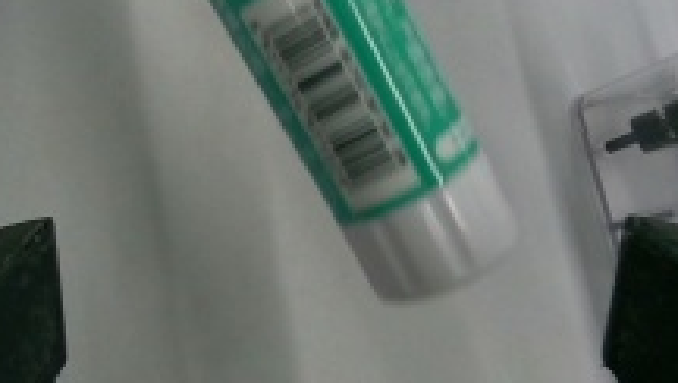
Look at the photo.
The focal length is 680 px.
At what distance from the camera does the point at (161, 193) appear in centimetres? Just the number. 14.6
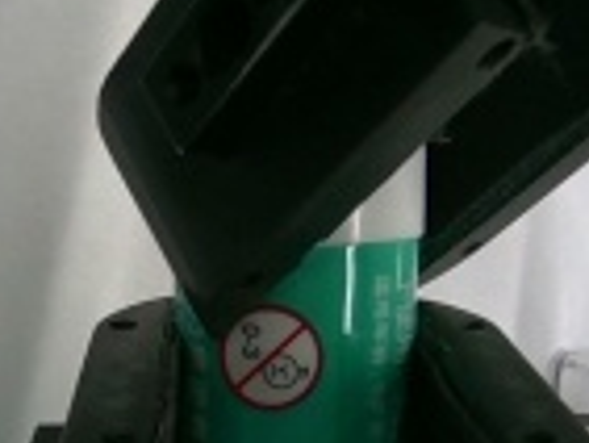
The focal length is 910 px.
At what distance from the camera does the point at (495, 382) appear in centimetres? Just the number. 7.5
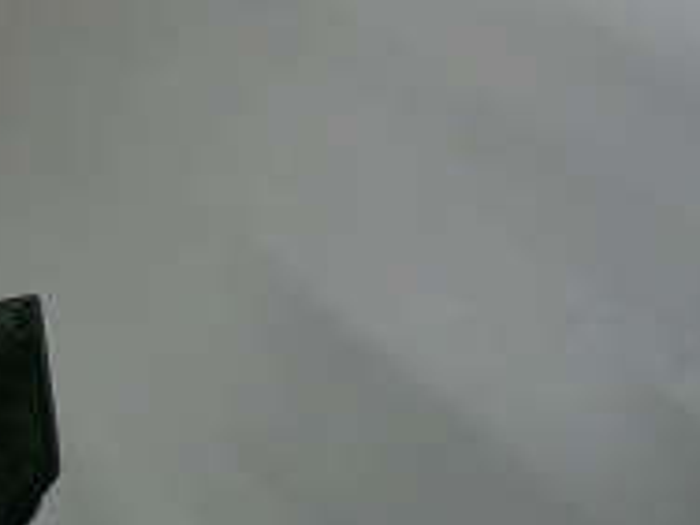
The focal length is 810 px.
At what distance from the camera does the point at (176, 135) appear in centimetres? Just the number. 16.4
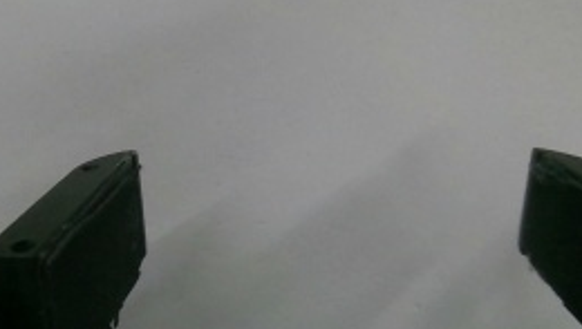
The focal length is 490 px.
At what distance from the camera does the point at (39, 126) appear in centimetres? Just the number. 13.3
